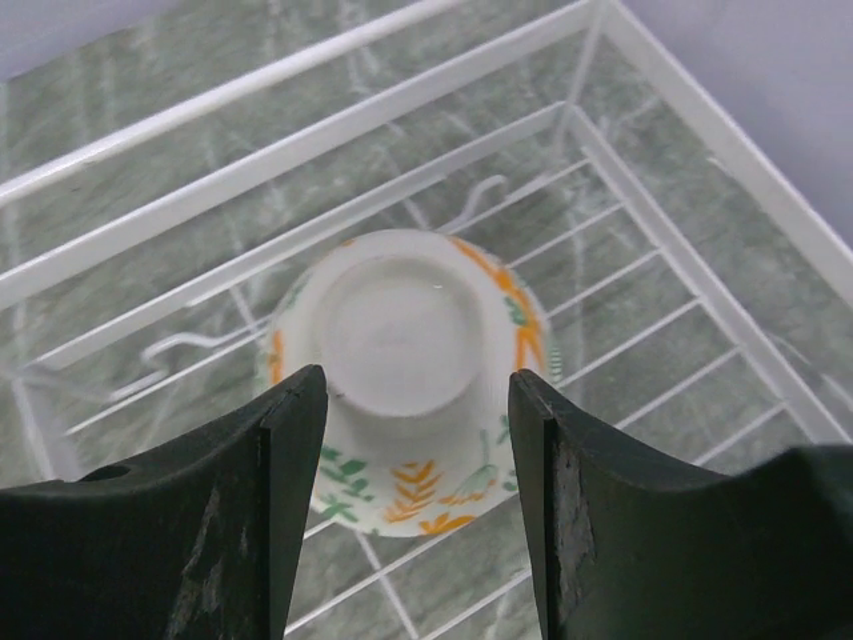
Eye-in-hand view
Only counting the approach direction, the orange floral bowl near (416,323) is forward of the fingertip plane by 21 mm.
